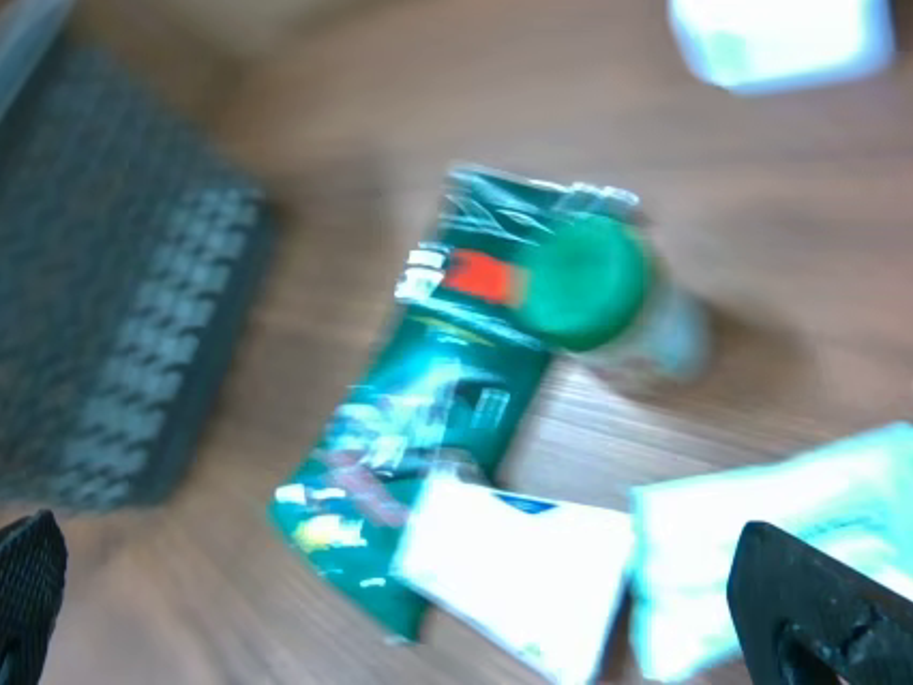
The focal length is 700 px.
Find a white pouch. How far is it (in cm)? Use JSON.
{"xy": [854, 495], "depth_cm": 26.0}
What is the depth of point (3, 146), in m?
0.50
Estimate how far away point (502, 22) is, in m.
0.61
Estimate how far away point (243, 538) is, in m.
0.53
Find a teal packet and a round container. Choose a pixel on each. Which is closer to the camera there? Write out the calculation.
Teal packet: pixel (438, 399), depth ≈ 43.2 cm
Round container: pixel (605, 307), depth ≈ 31.0 cm
Comparison: 31.0 < 43.2
Closer: round container
